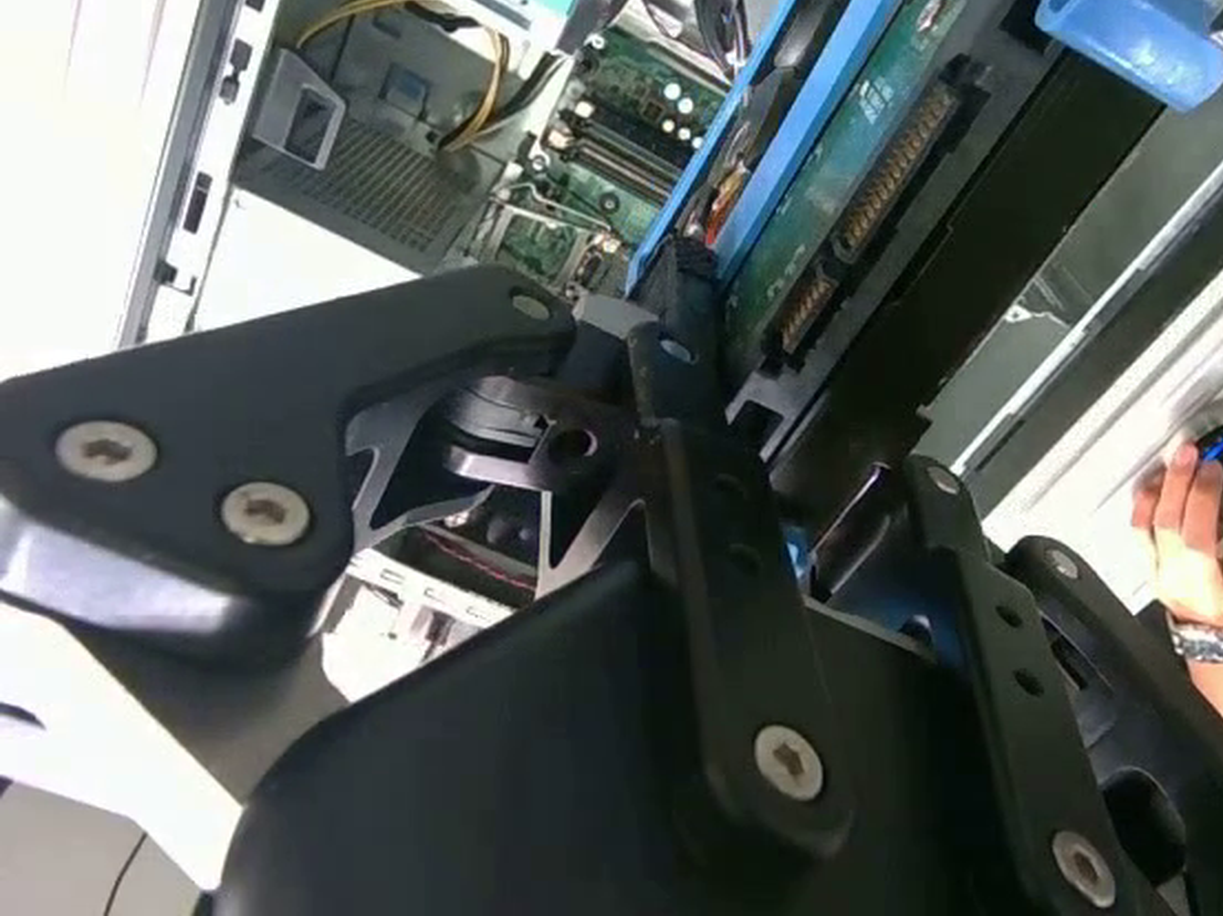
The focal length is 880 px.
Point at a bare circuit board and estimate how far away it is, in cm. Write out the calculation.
Pixel: (896, 107)
Edge pixels: (734, 370), (963, 1)
Size in pixels = sqrt((963 - 734)^2 + (370 - 1)^2) = 434 px
Physical size ≈ 5.9 cm
Distance from the camera = focal length * physical size / size in pixels = 880 * 5.9 / 434 = 12.0 cm
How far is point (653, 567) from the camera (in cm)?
8.2
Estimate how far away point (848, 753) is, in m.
0.067
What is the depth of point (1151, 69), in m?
0.099
